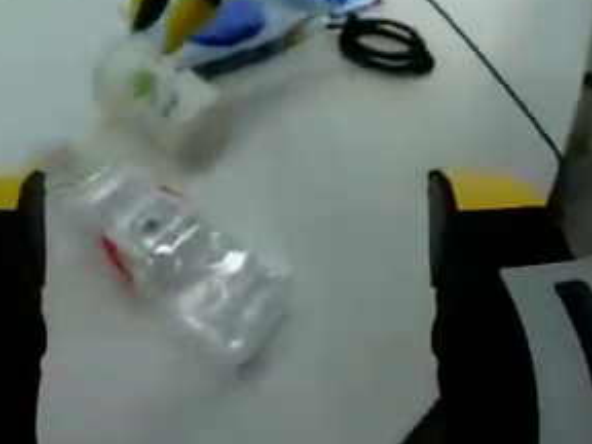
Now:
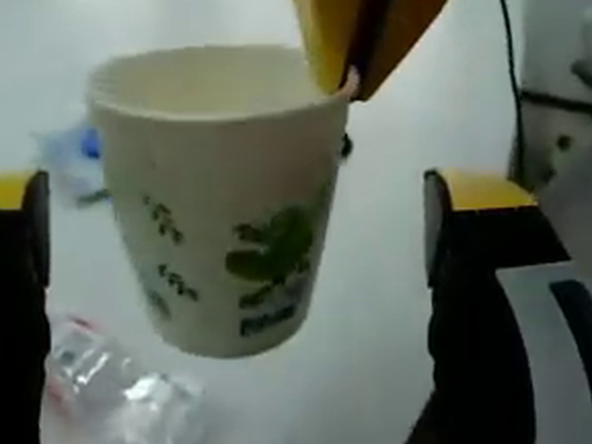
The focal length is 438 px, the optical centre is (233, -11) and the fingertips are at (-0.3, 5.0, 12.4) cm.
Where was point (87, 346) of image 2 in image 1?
[173, 215]
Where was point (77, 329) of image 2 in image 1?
[163, 197]
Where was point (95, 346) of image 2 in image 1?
[182, 216]
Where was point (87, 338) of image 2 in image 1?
[174, 206]
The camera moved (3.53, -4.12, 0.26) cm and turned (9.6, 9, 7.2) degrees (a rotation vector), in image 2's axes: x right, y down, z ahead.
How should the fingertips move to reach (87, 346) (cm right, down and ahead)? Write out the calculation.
In image 1: (173, 215)
Lens distortion: too large to triangulate
Estimated depth ≈ 15.9 cm
Right of the camera ≈ -7.6 cm
Down from the camera ≈ 18.4 cm
From the fingertips = (right, down, depth) - fingertips = (-7.6, 18.4, 15.9) - (-0.3, 5.0, 12.4) = (-7.3, 13.4, 3.5) cm
Between the fingers? no
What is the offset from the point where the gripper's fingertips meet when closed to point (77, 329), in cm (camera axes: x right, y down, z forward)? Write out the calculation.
In image 1: (163, 197)
Lens distortion: too large to triangulate
Estimated depth ≈ 16.8 cm
Right of the camera ≈ -8.3 cm
Down from the camera ≈ 18.1 cm
From the fingertips = (right, down, depth) - fingertips = (-8.3, 18.1, 16.8) - (-0.3, 5.0, 12.4) = (-8.0, 13.1, 4.4) cm
Between the fingers? no
